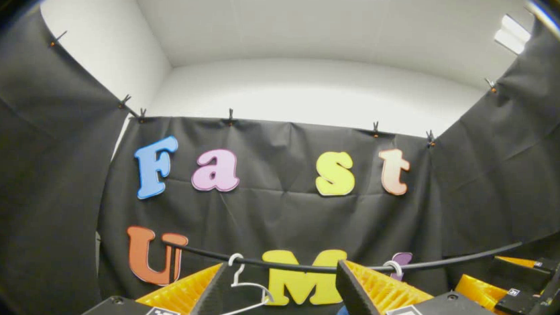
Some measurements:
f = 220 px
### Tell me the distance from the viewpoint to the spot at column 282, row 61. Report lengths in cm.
about 195.3 cm

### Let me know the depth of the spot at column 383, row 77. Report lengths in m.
about 1.841 m

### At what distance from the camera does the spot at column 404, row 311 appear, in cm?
about 5.5 cm

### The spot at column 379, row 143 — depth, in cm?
about 101.6 cm

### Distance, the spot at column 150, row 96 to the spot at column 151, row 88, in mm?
about 99 mm

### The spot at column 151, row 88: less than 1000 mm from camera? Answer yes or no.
no

